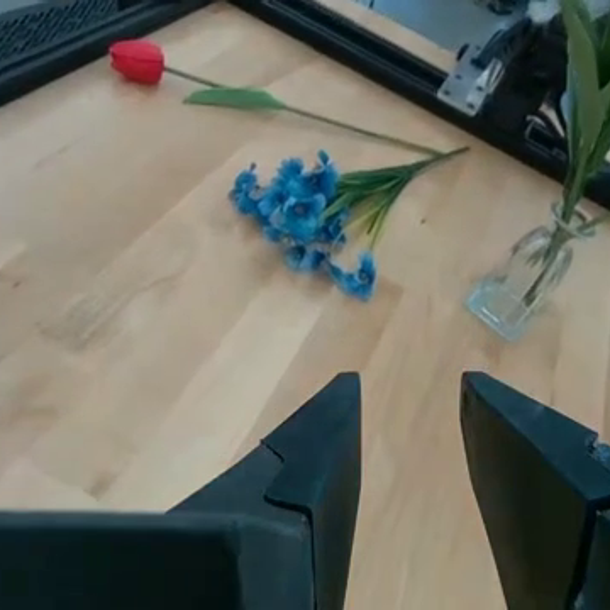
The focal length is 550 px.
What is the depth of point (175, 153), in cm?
46.2
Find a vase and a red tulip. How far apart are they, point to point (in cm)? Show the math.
Vase: pixel (514, 288), depth ~ 43.0 cm
Red tulip: pixel (138, 60), depth ~ 48.5 cm
Difference in the image plane ~ 37.9 cm
Depth difference = 48.5 - 43.0 = 5.5 cm
Straight-line distance = sqrt(difference in the image plane**2 + depth difference**2) = sqrt(37.9**2 + 5.5**2) = 38.3 cm
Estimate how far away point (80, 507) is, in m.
0.280
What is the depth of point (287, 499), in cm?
6.1
